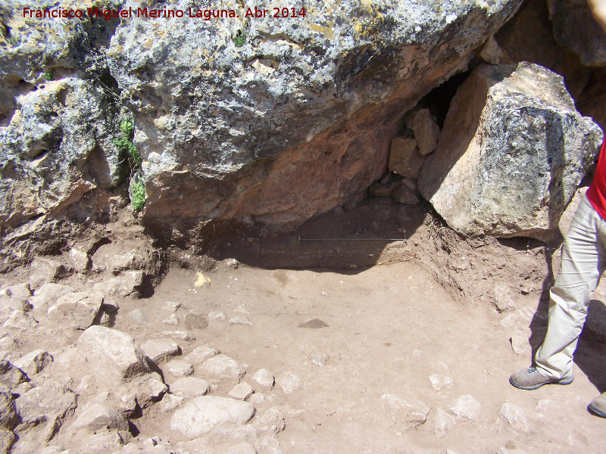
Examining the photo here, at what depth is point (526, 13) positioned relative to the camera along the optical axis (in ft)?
11.2

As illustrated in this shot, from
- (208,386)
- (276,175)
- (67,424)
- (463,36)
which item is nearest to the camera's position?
(67,424)

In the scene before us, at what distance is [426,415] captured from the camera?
82.7 inches

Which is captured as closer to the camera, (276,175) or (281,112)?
(281,112)

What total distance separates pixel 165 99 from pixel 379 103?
1.26 m

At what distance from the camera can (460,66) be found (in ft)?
9.68

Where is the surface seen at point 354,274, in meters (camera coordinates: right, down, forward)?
(0.41, 0.38, 3.51)

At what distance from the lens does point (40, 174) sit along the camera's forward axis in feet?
8.75

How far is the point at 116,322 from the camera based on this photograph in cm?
259

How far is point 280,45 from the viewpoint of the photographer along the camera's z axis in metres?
2.27

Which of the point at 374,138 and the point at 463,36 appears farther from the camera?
the point at 374,138

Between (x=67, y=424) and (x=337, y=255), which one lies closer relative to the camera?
(x=67, y=424)

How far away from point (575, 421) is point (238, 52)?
8.18 feet

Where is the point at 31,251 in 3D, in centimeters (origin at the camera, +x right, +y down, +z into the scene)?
(-173, 16, 281)

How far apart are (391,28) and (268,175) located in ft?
3.89

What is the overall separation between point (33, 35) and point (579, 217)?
3.08 m

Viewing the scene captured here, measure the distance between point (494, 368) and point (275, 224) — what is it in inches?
70.4

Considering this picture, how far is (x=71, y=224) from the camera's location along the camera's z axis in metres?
2.87

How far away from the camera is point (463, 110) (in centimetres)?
320

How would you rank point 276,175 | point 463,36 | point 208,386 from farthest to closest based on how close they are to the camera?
point 276,175 > point 463,36 > point 208,386

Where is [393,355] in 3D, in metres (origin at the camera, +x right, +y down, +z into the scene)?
(0.53, 0.75, 2.56)

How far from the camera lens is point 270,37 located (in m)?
2.27

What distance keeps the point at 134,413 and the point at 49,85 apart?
1.92 metres
